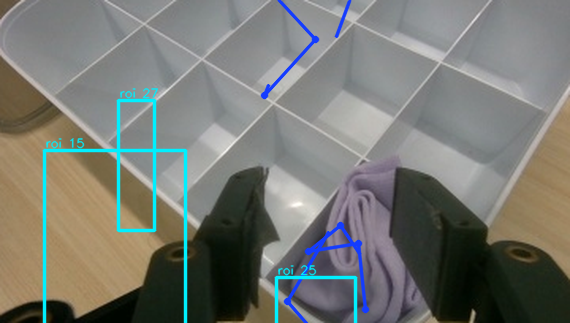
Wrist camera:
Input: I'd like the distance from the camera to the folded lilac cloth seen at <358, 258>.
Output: 14.0 centimetres
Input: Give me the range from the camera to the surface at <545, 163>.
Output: 22.0 centimetres
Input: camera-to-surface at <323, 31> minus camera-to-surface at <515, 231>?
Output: 4.5 centimetres
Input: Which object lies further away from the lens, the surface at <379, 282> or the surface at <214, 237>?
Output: The surface at <379, 282>
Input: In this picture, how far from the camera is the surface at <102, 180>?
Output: 25.9 centimetres
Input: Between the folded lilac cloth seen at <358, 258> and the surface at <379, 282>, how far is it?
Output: 1.4 centimetres
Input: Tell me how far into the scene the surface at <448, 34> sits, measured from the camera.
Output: 26.2 centimetres
